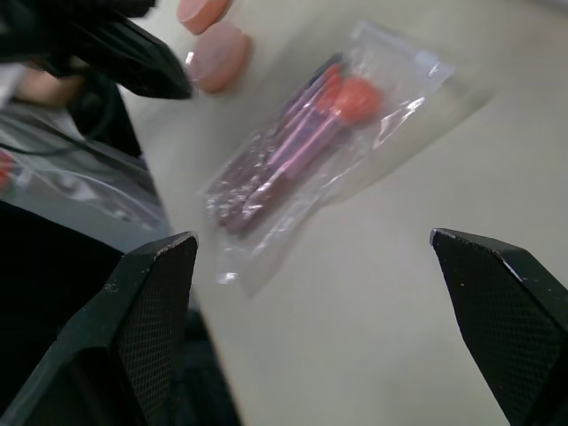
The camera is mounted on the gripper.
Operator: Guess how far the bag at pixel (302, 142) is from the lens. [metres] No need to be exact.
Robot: That's 0.21 metres.
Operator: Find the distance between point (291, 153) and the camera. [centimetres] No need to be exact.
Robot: Its depth is about 21 centimetres.
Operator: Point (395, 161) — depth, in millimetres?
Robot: About 171 millimetres from the camera.
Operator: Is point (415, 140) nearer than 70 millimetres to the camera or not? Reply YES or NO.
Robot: NO
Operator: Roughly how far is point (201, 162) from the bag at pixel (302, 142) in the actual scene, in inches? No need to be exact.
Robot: Best guess: 4 inches.
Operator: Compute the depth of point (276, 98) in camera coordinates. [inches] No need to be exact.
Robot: Roughly 10 inches from the viewpoint.
